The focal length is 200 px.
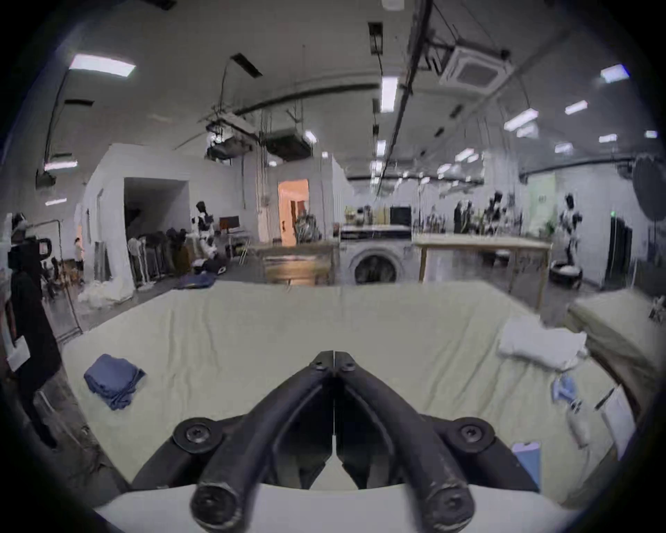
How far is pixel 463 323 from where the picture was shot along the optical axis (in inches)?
23.64

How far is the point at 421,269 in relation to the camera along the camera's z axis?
1600mm

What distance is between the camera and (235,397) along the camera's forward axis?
0.36 metres

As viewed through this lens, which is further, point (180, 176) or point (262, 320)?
point (180, 176)

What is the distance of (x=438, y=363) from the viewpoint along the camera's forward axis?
1.447 feet

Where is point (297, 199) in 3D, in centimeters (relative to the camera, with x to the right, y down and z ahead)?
(-128.0, -241.4, 678.0)

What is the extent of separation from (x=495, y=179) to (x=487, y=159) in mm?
776

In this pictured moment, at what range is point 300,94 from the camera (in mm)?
3170

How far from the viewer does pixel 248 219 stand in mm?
6079

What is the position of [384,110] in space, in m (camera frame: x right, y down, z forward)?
(1.169, -3.526, 3.437)

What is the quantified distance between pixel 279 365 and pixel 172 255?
5.27 m

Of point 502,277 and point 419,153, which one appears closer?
point 502,277

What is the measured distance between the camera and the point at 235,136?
451.7cm

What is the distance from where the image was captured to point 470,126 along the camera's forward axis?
4819 millimetres

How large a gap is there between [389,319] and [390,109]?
4716 millimetres

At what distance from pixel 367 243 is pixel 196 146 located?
706.6 centimetres

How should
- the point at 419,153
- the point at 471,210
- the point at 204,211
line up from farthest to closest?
the point at 419,153
the point at 471,210
the point at 204,211

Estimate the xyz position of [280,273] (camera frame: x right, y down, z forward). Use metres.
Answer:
(-0.536, 0.074, 1.966)

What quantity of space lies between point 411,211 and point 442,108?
4544 mm

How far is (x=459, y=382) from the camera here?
0.36 metres

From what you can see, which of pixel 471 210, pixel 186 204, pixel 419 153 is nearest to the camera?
pixel 186 204

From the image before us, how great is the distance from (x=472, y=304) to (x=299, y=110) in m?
8.10
